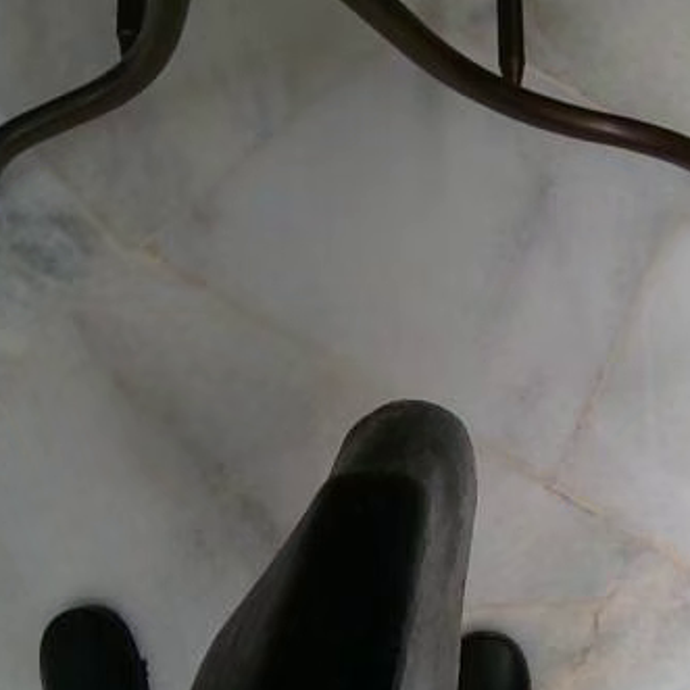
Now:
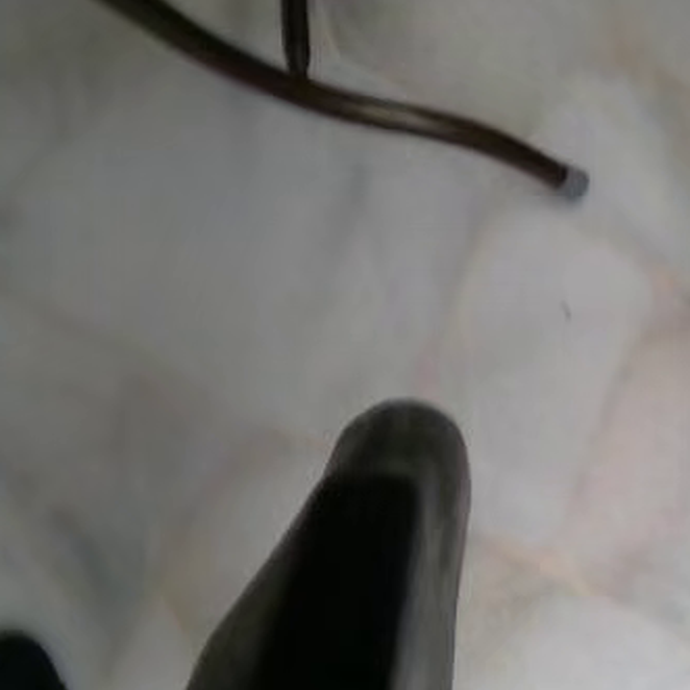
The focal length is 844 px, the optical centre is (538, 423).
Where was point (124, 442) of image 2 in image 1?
[314, 435]
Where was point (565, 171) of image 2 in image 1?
out of view
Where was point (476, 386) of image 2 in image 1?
[654, 395]
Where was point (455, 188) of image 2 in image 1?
[639, 197]
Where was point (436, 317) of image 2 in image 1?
[616, 325]
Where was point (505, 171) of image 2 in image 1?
[689, 182]
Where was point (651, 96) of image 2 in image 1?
out of view
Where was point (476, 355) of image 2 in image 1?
[654, 364]
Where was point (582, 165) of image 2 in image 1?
out of view
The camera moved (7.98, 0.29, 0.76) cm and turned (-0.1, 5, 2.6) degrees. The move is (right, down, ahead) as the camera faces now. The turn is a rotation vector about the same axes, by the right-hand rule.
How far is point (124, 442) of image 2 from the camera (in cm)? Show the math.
Match in image 1: (314, 435)
Lens distortion: small
With the camera's turn undone = (314, 435) rotated by (0.1, -5, -2.6) degrees = (234, 446)
Parallax in x = 234 - 124 = 110 px
Pixels from centre = 234 - 538 = -304 px
Depth = (focal length × move right - pixels from centre × move ahead) / parallax = (844 × 7.98 - (-304) × 0.76) / 110 = (6735.12 - (-231.04)) / 110 = 6966.16 / 110 = 63.3 cm
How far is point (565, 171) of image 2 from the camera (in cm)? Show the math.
Match in image 1: out of view, so can't triangulate
Estimated depth ≈ 64.8 cm
